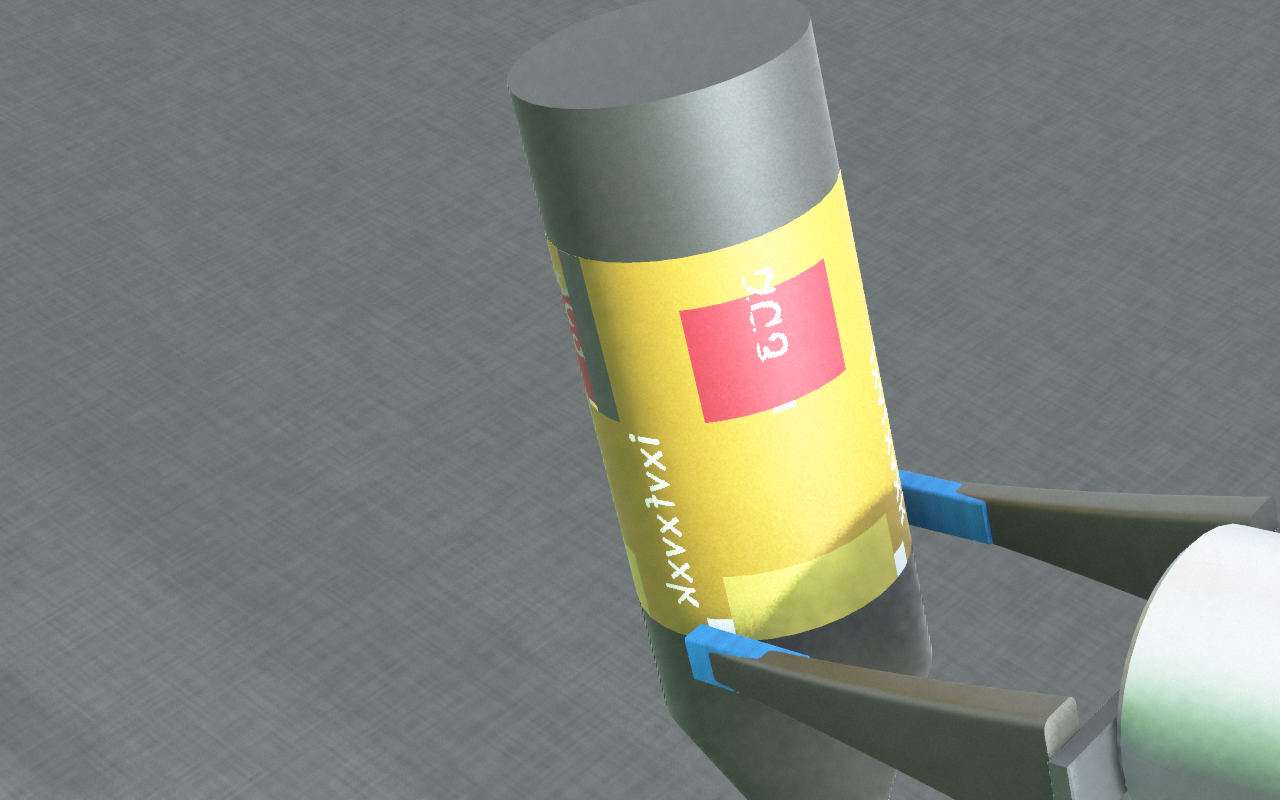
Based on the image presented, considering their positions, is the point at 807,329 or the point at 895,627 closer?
the point at 807,329

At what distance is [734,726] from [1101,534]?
0.109m

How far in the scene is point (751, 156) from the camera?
563mm

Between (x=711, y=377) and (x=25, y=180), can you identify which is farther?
(x=25, y=180)

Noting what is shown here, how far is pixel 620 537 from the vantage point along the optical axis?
122.7 centimetres

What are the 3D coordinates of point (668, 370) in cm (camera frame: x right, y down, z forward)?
(0.7, -0.7, 58.5)

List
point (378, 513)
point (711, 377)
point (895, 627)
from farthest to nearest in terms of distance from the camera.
point (378, 513), point (895, 627), point (711, 377)

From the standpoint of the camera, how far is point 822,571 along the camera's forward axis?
612 mm

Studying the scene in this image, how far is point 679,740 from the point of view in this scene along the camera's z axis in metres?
1.111

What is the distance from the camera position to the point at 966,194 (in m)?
1.527

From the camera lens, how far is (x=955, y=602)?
47.38 inches

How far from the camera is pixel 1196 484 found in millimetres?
1296

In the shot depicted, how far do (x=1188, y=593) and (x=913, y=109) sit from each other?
1.106 m

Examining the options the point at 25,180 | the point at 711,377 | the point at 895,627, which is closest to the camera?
the point at 711,377

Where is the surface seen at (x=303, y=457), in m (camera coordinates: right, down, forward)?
(-0.178, 0.030, 1.263)

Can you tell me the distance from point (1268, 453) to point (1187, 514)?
75.5 cm

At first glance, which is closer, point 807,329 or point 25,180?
point 807,329

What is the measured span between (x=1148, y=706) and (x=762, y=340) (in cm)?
12.7

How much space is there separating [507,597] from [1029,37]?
2.371 ft

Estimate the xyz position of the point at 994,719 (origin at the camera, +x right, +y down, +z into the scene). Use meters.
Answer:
(0.080, 0.072, 0.541)

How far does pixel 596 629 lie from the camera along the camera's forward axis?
116.9cm

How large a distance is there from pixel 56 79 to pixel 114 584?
1.681 feet

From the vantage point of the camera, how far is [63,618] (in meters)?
1.150
